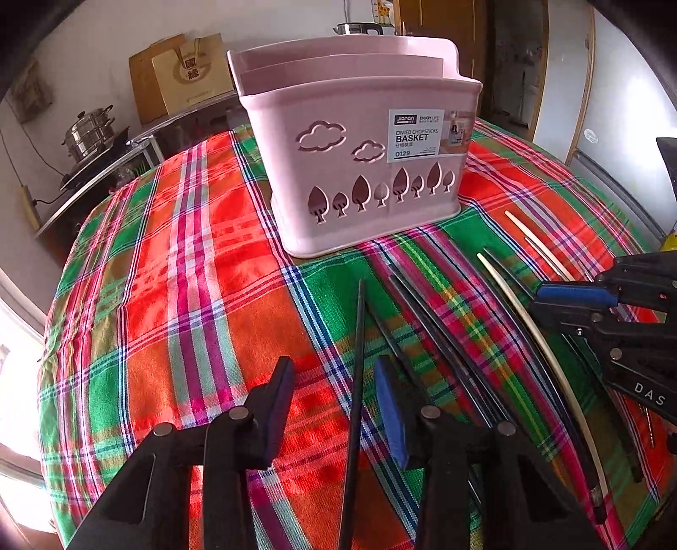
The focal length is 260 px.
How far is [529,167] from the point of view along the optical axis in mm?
232

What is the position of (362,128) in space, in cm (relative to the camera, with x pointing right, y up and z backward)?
(1.4, 8.8, -11.5)

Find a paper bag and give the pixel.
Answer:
(193, 72)

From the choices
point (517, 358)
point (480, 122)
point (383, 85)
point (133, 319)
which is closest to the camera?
point (383, 85)

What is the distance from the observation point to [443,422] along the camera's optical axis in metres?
0.070

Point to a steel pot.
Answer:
(91, 131)

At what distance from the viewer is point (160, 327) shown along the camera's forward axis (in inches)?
5.74

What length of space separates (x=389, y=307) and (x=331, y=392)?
0.185ft

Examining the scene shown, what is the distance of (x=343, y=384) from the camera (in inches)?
4.81

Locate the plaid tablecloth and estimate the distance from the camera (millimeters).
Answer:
[191,275], 170 millimeters

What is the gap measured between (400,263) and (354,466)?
120 mm

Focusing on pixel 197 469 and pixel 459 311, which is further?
pixel 459 311

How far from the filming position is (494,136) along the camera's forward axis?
295mm

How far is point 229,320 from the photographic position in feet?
0.479

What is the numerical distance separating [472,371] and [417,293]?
0.054 metres

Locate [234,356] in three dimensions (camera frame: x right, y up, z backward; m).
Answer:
(-0.056, -0.033, -0.133)

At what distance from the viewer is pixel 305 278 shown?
0.514ft

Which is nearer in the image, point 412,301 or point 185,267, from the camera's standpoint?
point 412,301

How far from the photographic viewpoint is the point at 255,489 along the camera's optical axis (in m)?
0.093

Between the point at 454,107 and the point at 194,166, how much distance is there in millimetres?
337
